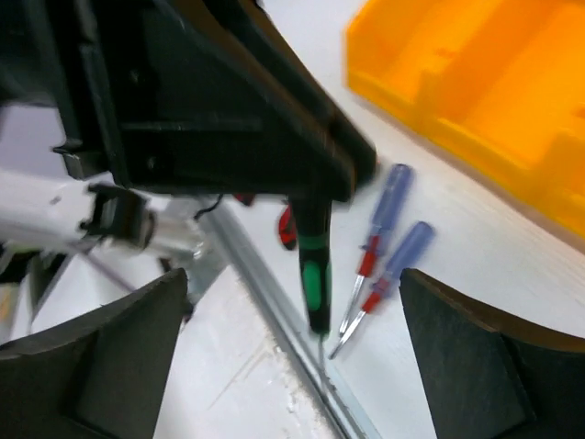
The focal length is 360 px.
how far away is the surface at (353,13) from the camera in this shot
Answer in a sentence.
The range from the camera to the surface at (353,13) is 48.0 centimetres.
Estimate depth: the surface at (403,342). Answer in a sentence.
The camera's distance to the surface at (403,342) comes out to 32.9 centimetres.
How much distance separates the camera from the surface at (516,38)? Answer in a sentence.
In camera coordinates, the surface at (516,38) has a depth of 30.6 centimetres.
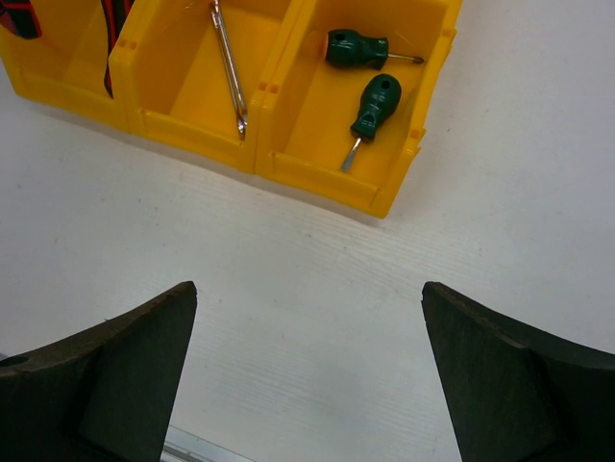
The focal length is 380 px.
how far away is the surface at (599,259) from the camera in this shot
Answer in a sentence.
The range from the camera to the surface at (599,259) is 33.2 centimetres.
Estimate depth: the surface at (566,55). Answer in a sentence.
The camera's distance to the surface at (566,55) comes out to 36.6 centimetres.
How much distance separates the camera from the surface at (122,220)? Answer in a sentence.
In camera coordinates, the surface at (122,220) has a depth of 35.5 centimetres.
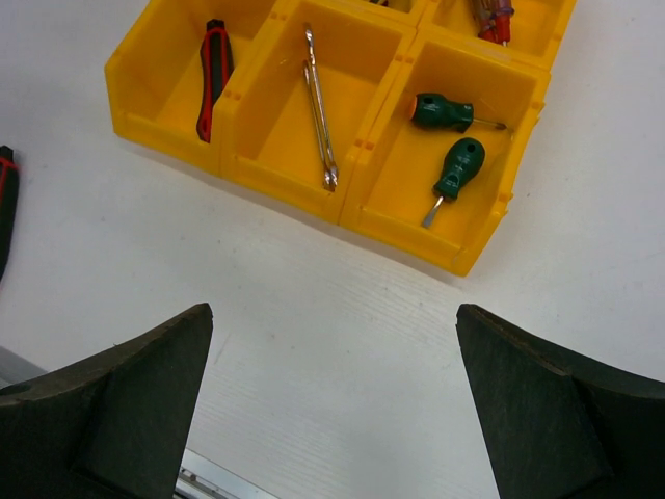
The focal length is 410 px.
how far away is the surface at (634,229) from the camera in this shot
Answer in a sentence.
The range from the camera to the surface at (634,229) is 37.9 centimetres.
Estimate depth: the surface at (586,143). Answer in a sentence.
The camera's distance to the surface at (586,143) comes out to 40.3 centimetres.
How much distance separates the camera from the surface at (294,48)? Answer in a sentence.
In camera coordinates, the surface at (294,48) has a depth of 38.9 centimetres.
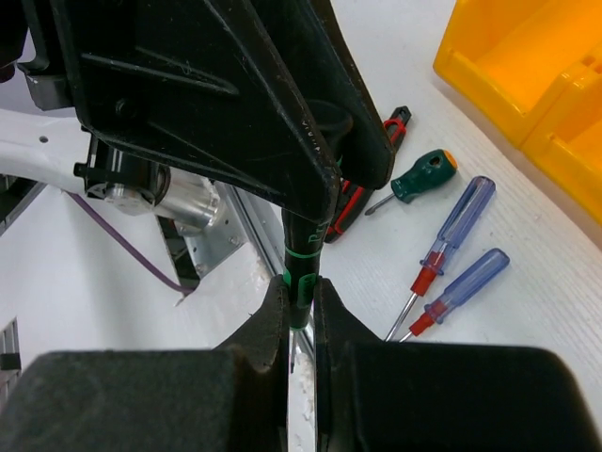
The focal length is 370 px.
how far away is the surface at (423,93) from the camera in this shot
Answer in a sentence.
The range from the camera to the surface at (423,93) is 38.2 centimetres.
Estimate depth: the surface at (245,250). Answer in a sentence.
The camera's distance to the surface at (245,250) comes out to 44.5 centimetres.
How much distance separates the camera from the surface at (442,256)? Answer in a sentence.
In camera coordinates, the surface at (442,256) has a depth of 32.4 centimetres.
